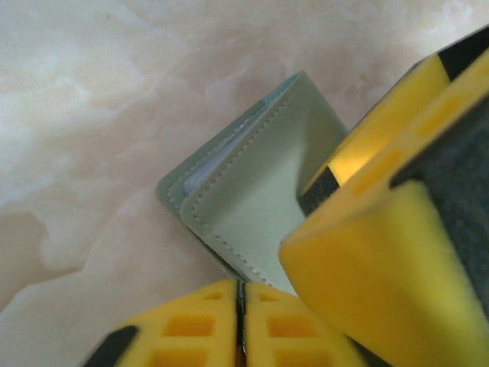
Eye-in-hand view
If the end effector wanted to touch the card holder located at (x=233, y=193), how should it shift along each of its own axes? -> left by 0.1 inches, up by 1.1 inches and forward by 0.5 inches
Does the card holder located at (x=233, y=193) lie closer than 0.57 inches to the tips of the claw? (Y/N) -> N
